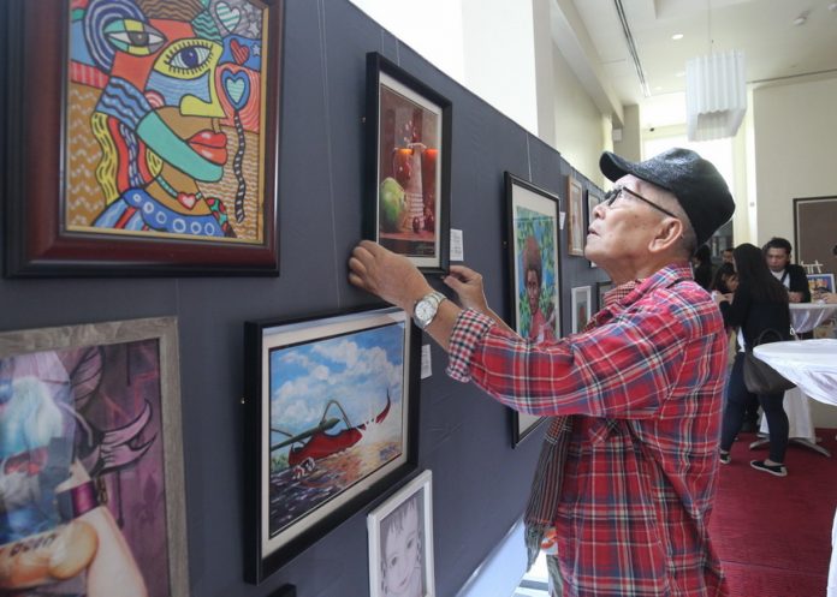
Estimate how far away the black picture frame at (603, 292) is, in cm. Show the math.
Endpoints: (599, 282), (599, 309)
Actual size: about 19.0 cm
Size in the image = 309 - 282 = 27 px
Focal length: about 540 px
Distance from the camera = focal length * actual size / size in the image = 540 * 19.0 / 27 = 380.0 cm
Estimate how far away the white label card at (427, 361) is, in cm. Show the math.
Endpoints: (427, 343), (426, 378)
Actual size: about 10.0 cm
Size in the image = sqrt((427 - 426)^2 + (378 - 343)^2) = 35 px
Distance from the camera = focal length * actual size / size in the image = 540 * 10.0 / 35 = 154.3 cm
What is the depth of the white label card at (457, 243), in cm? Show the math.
Endpoints: (456, 228), (456, 261)
Actual size: about 10.4 cm
Size in the image = 261 - 228 = 33 px
Distance from the camera = focal length * actual size / size in the image = 540 * 10.4 / 33 = 170.2 cm
